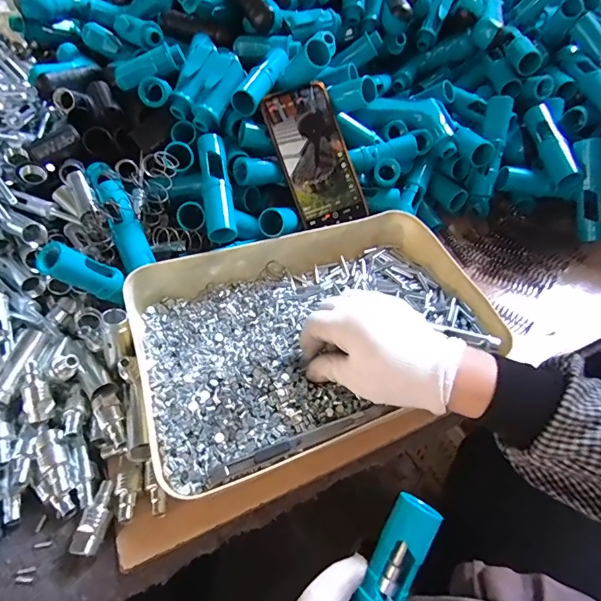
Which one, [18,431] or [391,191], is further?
[391,191]

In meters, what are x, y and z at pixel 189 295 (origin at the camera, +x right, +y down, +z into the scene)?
(-0.116, -0.005, 0.436)

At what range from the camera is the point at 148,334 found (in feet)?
1.309

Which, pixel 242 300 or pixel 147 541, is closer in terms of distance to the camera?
pixel 147 541

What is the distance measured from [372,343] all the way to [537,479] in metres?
0.169

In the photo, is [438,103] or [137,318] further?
[438,103]

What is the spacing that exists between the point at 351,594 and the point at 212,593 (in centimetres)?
37.1

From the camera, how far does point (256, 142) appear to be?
463 millimetres

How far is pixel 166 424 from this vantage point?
1.078 feet

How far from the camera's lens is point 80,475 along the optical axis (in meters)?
0.342

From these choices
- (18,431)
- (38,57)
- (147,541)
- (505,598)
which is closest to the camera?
(147,541)

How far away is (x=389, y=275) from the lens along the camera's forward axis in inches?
18.69

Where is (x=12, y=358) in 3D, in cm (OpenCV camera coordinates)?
(-26.2, 5.3, 37.8)

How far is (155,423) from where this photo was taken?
32.9 cm

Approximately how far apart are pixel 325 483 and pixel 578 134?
21.84 inches

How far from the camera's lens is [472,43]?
600mm

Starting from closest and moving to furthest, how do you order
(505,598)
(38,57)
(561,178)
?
(505,598) → (561,178) → (38,57)

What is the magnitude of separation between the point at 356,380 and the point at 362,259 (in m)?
0.209

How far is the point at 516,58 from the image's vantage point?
0.553 metres

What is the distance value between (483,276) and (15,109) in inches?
22.89

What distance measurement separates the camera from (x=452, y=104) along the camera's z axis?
22.19 inches

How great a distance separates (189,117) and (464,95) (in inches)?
14.54

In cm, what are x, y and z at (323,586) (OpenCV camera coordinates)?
(1.4, 17.1, 24.7)
